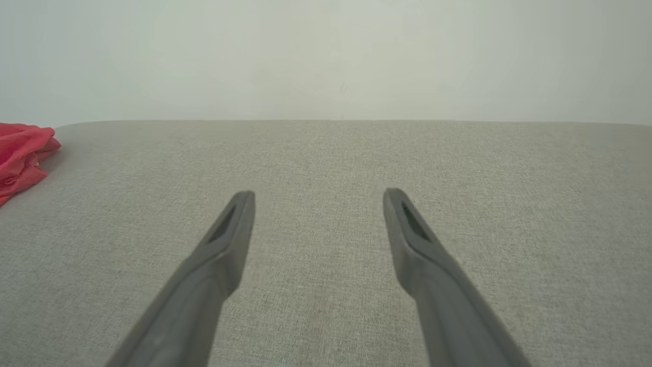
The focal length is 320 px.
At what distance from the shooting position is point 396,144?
37.4cm

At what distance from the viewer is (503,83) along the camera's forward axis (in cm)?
54.3

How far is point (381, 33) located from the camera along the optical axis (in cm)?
54.7

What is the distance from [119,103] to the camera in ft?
2.432

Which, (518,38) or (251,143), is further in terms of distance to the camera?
(518,38)

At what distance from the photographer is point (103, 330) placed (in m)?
0.213

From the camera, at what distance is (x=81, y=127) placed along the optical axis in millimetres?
546

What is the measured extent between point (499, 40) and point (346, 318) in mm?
520

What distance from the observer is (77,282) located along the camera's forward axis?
0.803 feet

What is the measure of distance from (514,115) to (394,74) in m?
0.228

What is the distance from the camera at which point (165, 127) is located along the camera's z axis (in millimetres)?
494

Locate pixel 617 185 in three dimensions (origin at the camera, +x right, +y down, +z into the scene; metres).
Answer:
(0.264, 0.002, 0.279)

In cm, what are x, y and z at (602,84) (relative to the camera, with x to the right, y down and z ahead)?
(45.4, -16.4, 50.8)

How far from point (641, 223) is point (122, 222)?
43.8 centimetres

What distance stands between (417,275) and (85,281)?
272 mm

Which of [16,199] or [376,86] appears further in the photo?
[376,86]

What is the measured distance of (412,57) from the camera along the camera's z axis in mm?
557

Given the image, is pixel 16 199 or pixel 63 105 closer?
pixel 16 199

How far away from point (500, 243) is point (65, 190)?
0.438m

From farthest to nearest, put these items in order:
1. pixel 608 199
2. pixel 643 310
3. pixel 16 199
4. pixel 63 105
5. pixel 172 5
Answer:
pixel 63 105 → pixel 172 5 → pixel 16 199 → pixel 608 199 → pixel 643 310

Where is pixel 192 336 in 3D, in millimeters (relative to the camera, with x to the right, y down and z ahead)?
(-27, 31, 64)

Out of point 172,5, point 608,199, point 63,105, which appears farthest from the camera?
point 63,105

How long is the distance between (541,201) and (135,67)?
0.770 m
